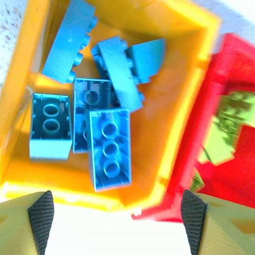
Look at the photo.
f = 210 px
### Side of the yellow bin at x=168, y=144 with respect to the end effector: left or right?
Right

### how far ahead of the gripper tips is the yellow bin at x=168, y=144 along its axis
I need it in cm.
6.3cm

